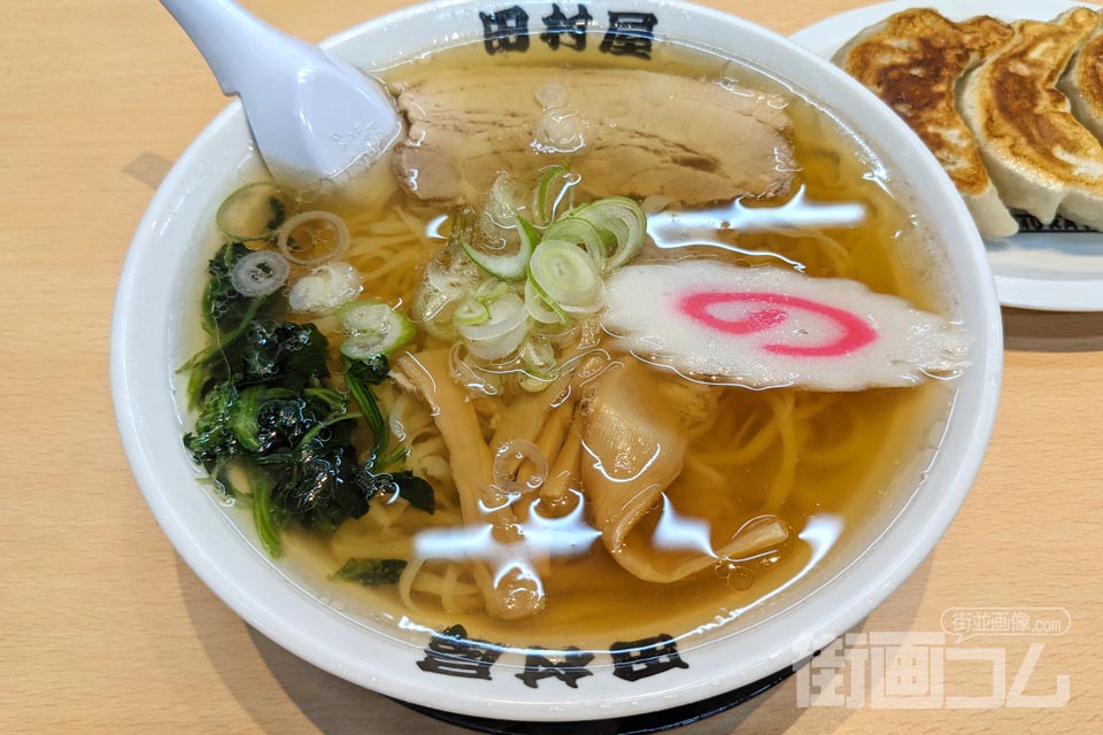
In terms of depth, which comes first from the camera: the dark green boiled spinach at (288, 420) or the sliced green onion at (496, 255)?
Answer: The dark green boiled spinach.
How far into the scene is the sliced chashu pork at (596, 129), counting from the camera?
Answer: 9.6 inches.
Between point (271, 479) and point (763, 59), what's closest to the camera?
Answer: Point (271, 479).
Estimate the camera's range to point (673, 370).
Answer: 8.3 inches.
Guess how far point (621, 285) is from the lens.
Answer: 8.4 inches.
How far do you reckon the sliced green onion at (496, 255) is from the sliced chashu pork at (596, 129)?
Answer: 2.0 inches.
